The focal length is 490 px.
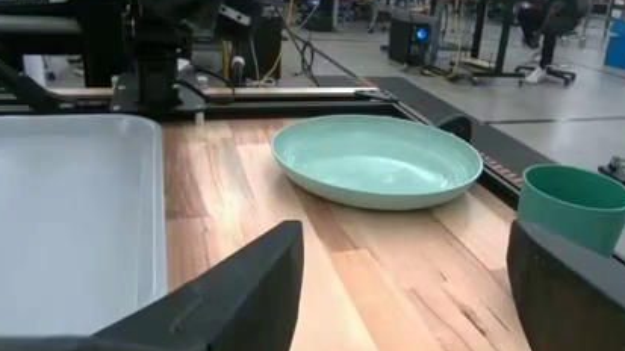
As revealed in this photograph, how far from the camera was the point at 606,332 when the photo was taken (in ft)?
0.216

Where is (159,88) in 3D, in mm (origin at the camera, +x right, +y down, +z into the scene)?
(-220, -127, 727)

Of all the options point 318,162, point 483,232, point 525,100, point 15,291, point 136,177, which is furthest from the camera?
point 525,100

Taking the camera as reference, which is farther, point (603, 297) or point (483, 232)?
point (483, 232)

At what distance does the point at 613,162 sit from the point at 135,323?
12.816 ft

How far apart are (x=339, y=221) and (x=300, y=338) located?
0.161m

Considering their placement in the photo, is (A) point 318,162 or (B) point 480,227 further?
(A) point 318,162

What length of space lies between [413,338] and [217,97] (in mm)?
575

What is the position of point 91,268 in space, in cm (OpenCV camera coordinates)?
(-16.9, 7.1, 39.6)

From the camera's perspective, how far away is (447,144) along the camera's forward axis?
2.091ft

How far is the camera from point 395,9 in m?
4.631

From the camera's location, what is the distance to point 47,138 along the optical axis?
0.606m

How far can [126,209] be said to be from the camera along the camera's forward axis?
0.477 metres

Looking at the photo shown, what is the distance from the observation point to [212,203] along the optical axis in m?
0.504

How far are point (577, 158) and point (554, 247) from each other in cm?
373.3

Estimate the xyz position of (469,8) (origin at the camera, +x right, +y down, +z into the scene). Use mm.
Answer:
(1593, -1692, 4747)

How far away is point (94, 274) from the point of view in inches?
15.29

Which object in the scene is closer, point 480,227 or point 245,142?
point 480,227

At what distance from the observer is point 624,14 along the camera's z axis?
4.717m

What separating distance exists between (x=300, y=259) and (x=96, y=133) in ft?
1.957

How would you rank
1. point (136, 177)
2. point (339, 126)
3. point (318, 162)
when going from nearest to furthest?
point (136, 177) < point (318, 162) < point (339, 126)

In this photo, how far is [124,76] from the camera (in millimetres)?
835

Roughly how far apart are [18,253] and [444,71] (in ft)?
15.484
